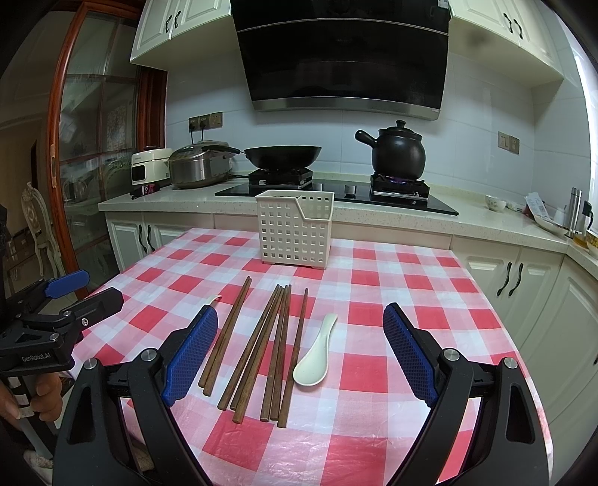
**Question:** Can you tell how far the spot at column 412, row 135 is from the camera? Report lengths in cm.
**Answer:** ~66.9 centimeters.

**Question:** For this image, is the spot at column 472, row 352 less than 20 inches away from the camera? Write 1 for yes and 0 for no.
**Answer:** 1

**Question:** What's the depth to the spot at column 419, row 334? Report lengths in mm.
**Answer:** ~83 millimeters.

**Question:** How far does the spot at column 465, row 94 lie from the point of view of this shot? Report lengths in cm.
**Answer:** ~76.0 centimeters.

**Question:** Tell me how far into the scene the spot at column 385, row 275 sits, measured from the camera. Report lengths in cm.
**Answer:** ~44.6 centimeters.

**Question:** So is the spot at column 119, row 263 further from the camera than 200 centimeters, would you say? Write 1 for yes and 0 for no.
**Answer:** 0

